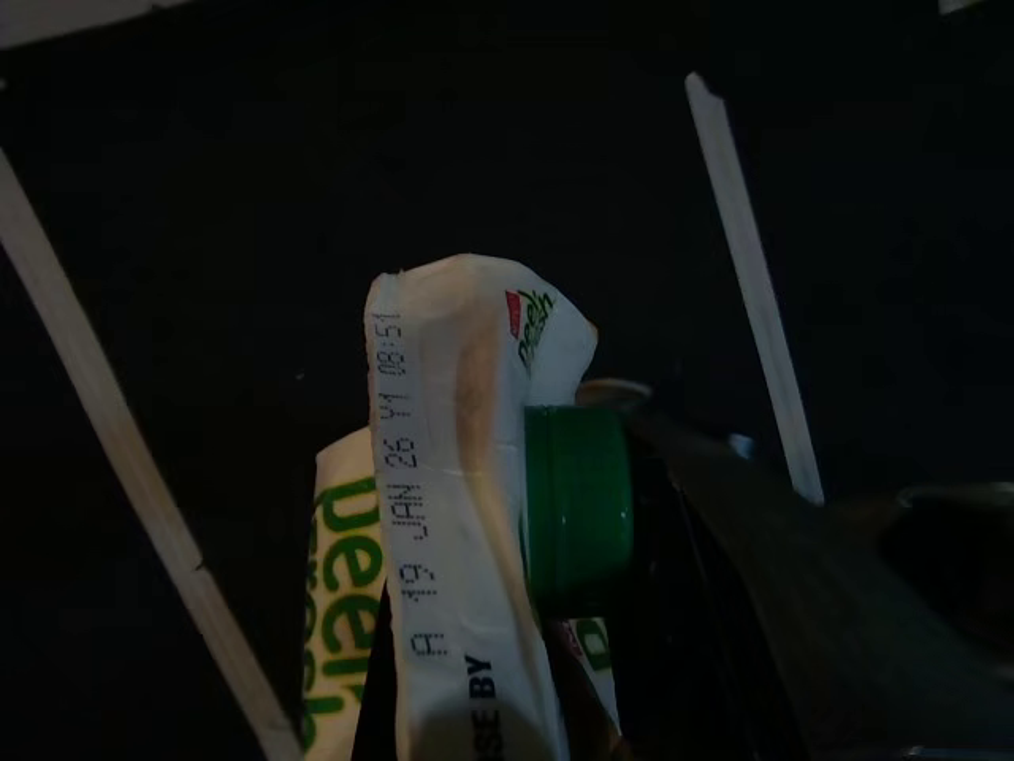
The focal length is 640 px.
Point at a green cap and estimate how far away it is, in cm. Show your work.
Location: (575, 447)
Edges: (579, 408), (579, 615)
Apparent span = 615 - 408 = 207 px
Actual span ≈ 2.6 cm
Depth = focal length * actual span / apparent span = 640 * 2.6 / 207 = 8.0 cm
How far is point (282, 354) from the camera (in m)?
0.57
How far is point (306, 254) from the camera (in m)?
0.58
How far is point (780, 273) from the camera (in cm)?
68.8
